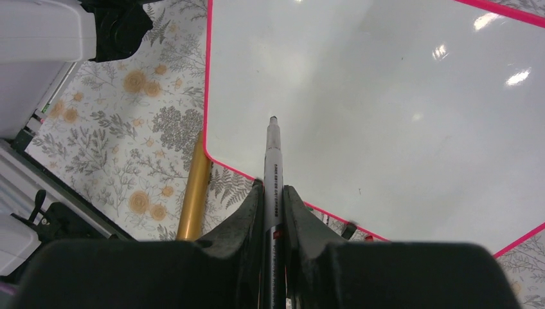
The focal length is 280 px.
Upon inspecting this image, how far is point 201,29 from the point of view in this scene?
502mm

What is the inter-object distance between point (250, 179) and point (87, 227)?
0.31 m

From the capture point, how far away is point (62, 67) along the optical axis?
0.55m

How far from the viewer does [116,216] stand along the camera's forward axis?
1.593 ft

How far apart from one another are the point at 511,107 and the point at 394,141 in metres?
0.10

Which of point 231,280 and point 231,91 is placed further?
point 231,91

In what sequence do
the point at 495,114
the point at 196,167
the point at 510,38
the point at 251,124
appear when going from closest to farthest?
the point at 510,38 < the point at 495,114 < the point at 251,124 < the point at 196,167

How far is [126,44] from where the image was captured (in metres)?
0.33

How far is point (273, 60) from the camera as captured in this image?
294mm

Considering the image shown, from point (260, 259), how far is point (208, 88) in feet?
0.93

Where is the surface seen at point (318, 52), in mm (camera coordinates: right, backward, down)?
(43, -274, -104)

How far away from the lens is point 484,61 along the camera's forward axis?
0.23 m

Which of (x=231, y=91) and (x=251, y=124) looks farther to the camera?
(x=251, y=124)

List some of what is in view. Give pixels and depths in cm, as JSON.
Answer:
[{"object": "grey marker", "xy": [272, 167], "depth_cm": 14.5}]

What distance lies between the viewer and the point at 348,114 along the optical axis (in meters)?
0.30

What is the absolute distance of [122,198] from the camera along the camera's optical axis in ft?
1.60

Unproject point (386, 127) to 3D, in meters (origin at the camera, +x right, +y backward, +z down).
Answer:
(0.120, -0.298, -0.032)

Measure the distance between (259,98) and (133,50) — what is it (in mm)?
165
